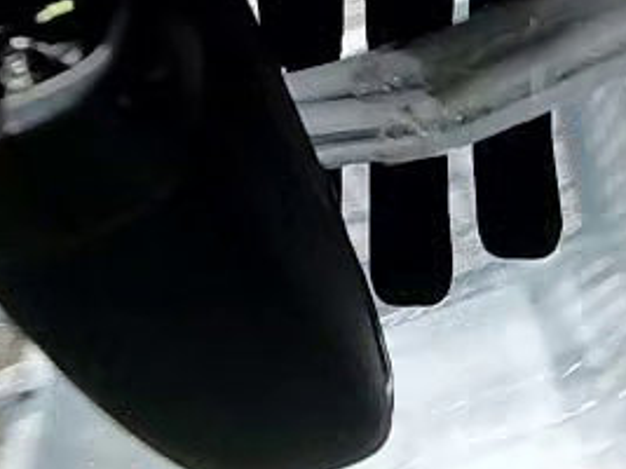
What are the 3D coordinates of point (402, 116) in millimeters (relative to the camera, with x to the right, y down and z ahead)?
(12, -16, 94)

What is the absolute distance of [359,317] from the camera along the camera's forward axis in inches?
3.12

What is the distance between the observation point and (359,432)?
3.36 inches

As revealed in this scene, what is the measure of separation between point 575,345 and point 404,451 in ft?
0.401

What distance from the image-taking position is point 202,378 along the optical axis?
0.074 m

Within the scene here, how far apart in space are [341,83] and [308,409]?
4.3 centimetres

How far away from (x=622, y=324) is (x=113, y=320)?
1.333 ft

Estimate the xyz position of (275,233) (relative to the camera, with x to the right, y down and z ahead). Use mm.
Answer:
(-3, 0, 67)

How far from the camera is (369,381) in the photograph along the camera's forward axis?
8.4 cm

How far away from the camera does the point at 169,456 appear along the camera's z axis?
0.084 meters

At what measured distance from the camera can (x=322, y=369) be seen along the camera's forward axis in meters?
0.077

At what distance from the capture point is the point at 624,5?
91mm

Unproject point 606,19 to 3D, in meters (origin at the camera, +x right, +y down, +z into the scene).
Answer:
(0.040, -0.029, 0.091)

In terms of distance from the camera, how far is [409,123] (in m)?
0.094

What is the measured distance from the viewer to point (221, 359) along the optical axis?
0.073 m
